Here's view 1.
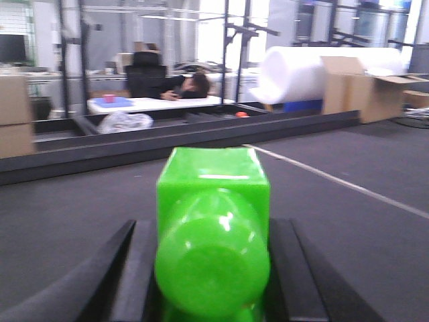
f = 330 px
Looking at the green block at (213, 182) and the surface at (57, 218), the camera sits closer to the green block at (213, 182).
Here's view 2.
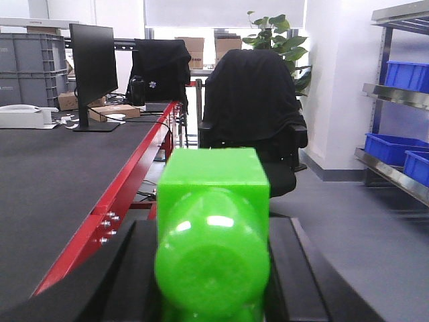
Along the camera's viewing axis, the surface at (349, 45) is 2.714 m out.
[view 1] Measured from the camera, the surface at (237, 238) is 0.083 m away.
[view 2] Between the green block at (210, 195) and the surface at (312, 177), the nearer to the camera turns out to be the green block at (210, 195).
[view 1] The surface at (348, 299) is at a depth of 0.076 m.
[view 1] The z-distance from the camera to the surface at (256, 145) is 1.359 m.
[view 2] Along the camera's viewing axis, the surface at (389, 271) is 1.690 m out.
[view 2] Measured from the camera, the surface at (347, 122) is 2.862 m away.
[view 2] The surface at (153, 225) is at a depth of 0.107 m.
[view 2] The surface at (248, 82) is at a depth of 2.235 m.
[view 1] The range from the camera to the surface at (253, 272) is 0.083 m.
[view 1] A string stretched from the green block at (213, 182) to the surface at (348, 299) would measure 0.044 m.
